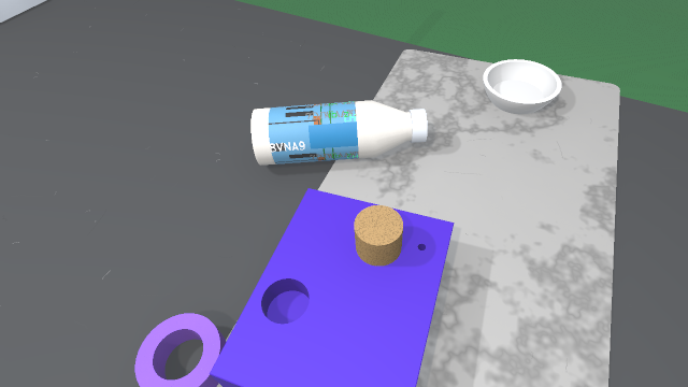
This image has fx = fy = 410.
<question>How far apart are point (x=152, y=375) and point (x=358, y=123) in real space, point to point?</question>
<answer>23.7 centimeters.</answer>
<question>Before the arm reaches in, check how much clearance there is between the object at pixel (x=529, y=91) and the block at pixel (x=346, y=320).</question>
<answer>17.2 centimeters.</answer>
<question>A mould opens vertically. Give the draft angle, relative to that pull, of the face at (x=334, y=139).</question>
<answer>27 deg.</answer>
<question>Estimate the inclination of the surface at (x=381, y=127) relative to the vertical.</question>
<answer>40 deg.</answer>
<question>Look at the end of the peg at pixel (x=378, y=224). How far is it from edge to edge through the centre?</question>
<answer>3.1 centimeters.</answer>
